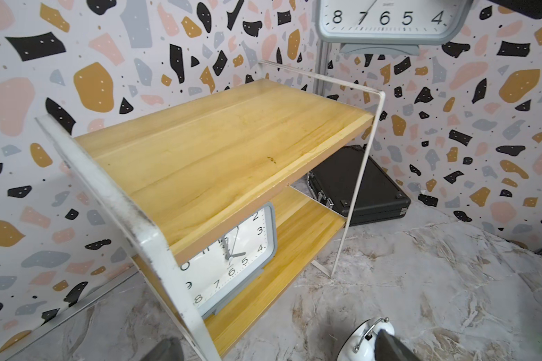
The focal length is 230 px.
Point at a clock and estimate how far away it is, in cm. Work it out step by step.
Position in the image: (406, 22)
Edge pixels: (318, 24), (462, 24)
Apparent size = 462 - 318 = 144 px
Physical size ≈ 14.0 cm
Distance from the camera = focal length × physical size / apparent size = 230 × 14.0 / 144 = 22.4 cm
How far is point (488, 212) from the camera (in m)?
0.649
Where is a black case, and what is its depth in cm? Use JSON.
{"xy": [383, 203], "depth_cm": 59.1}
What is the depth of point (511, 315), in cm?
46.0
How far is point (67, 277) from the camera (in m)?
0.446
